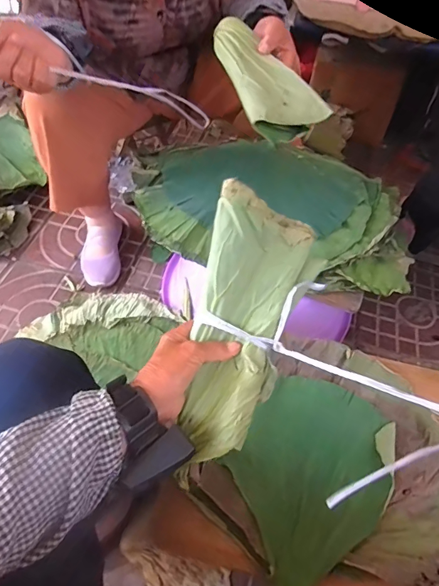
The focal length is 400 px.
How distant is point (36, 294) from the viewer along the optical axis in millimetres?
1028

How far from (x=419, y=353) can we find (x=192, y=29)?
3.052 feet

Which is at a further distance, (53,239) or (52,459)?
(53,239)

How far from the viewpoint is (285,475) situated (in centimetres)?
53.3

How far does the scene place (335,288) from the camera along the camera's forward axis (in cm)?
80.2

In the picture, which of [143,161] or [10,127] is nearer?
[143,161]

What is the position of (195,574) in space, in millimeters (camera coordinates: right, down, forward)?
(-41, 478, 681)

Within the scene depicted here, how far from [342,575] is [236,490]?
0.149 metres

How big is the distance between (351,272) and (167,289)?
47.8 cm

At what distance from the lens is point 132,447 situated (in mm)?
374

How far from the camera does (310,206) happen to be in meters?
0.854

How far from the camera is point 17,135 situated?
4.056 ft

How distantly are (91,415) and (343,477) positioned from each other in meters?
0.358

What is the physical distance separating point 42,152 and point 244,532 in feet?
2.498

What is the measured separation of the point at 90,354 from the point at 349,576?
2.035 ft

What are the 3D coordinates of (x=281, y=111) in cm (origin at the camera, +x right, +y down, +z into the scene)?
(8.3, -24.4, 53.8)

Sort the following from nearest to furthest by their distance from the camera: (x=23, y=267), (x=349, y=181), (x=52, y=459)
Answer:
(x=52, y=459)
(x=349, y=181)
(x=23, y=267)

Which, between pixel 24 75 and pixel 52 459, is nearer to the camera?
pixel 52 459

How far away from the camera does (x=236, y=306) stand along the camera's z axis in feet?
1.510

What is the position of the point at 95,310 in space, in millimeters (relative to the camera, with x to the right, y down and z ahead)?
(-298, 43, 960)

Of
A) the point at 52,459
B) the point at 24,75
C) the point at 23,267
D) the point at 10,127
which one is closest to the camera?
the point at 52,459

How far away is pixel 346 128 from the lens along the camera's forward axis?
142.0 cm

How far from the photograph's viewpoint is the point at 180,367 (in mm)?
408
